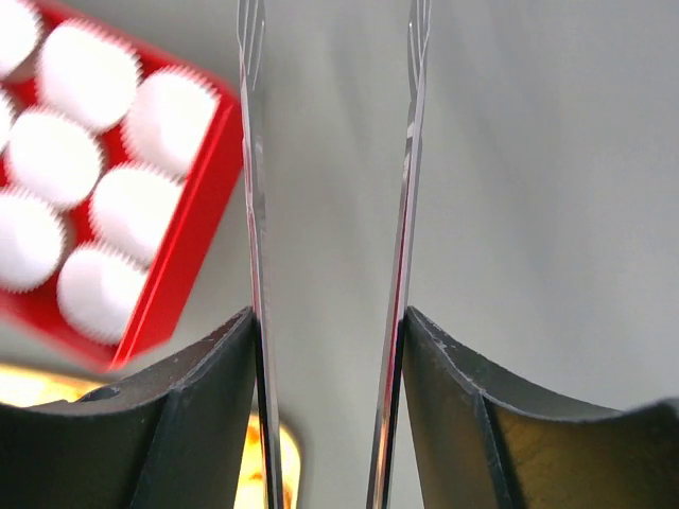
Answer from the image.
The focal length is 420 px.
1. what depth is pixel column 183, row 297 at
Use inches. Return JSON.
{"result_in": 12.3}
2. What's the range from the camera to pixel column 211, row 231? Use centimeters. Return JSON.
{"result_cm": 30.6}
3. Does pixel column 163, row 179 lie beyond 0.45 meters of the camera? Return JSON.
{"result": false}
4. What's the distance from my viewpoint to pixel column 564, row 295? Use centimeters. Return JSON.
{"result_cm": 28.3}
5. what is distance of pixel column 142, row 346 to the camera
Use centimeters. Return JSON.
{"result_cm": 28.7}
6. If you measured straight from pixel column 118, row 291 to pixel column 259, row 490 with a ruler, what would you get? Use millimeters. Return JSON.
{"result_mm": 180}
